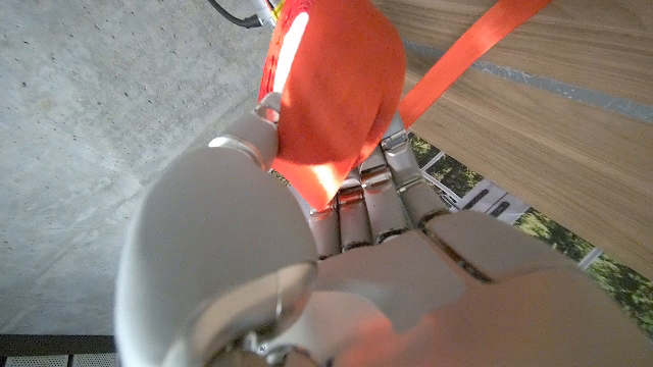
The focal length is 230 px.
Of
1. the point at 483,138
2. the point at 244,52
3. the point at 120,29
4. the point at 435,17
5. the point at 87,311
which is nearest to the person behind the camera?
the point at 435,17

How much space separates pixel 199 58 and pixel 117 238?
0.719m

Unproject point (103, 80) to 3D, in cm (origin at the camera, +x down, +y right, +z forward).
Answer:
(-27.9, -60.3, 62.8)

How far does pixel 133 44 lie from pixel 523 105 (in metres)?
0.910

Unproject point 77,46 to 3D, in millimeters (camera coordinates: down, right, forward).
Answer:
(-330, -613, 570)

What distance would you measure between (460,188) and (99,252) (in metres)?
1.275

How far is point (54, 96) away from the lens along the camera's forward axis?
595 mm

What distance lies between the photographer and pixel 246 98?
33.99 inches

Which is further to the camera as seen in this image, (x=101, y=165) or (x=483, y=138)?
(x=101, y=165)

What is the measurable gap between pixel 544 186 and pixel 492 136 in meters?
0.123

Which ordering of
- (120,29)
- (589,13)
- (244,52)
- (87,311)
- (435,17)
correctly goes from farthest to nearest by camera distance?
(87,311), (244,52), (120,29), (435,17), (589,13)

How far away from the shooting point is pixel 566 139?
1.118ft

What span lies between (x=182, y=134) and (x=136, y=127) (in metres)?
0.127

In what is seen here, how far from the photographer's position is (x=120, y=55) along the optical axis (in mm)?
621

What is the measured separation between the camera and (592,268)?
0.406 meters

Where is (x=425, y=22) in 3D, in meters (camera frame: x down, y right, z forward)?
(-0.277, 0.189, 0.411)

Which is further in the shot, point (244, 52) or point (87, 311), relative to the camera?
point (87, 311)

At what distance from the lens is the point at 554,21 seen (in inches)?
10.61

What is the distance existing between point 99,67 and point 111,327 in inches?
44.87

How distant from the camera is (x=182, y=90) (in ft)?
2.425

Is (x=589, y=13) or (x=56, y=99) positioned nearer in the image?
(x=589, y=13)

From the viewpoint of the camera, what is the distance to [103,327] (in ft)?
3.584

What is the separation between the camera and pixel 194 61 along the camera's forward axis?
0.716 metres
